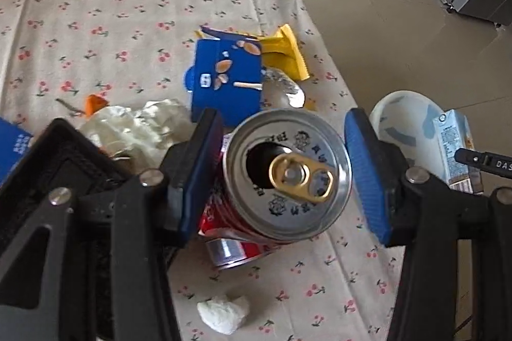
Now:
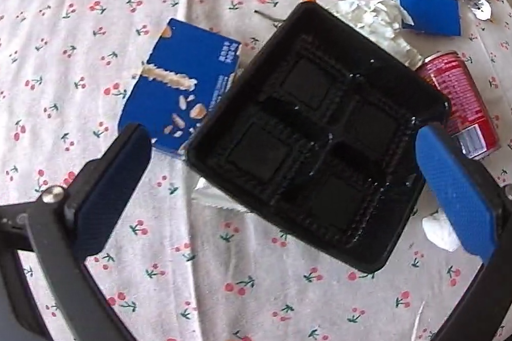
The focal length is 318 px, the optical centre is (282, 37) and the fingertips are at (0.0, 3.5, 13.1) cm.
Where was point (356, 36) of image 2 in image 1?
[97, 153]
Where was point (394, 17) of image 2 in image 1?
[165, 121]
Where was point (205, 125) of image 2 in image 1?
out of view
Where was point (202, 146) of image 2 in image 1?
out of view
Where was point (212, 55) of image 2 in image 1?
[9, 146]
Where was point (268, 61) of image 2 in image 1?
[28, 168]
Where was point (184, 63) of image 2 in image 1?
out of view
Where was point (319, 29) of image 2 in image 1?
[74, 141]
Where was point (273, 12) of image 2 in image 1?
[72, 101]
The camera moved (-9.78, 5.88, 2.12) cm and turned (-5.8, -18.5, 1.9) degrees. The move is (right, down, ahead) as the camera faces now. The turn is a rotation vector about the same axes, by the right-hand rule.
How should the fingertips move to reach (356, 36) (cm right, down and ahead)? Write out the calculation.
In image 1: (97, 153)
Lens distortion: too large to triangulate
Depth ≈ 18.0 cm
Right of the camera = (x - centre x) · depth / focal length = (356 - 282) · 18.0 / 318 = 4.2 cm
Down from the camera = (y - centre y) · depth / focal length = (36 - 37) · 18.0 / 318 = -0.1 cm
Offset = (right, down, depth) - fingertips = (4.2, -0.1, 18.0) - (0.0, 3.5, 13.1) = (4.2, -3.6, 4.9) cm
Between the fingers? no
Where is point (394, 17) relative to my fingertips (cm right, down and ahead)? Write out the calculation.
In image 1: (165, 121)
Lens distortion: too large to triangulate
Depth ≈ 23.8 cm
Right of the camera ≈ 8.8 cm
Down from the camera ≈ -1.6 cm
Offset = (right, down, depth) - fingertips = (8.8, -1.6, 23.8) - (0.0, 3.5, 13.1) = (8.8, -5.1, 10.7) cm
Between the fingers? no
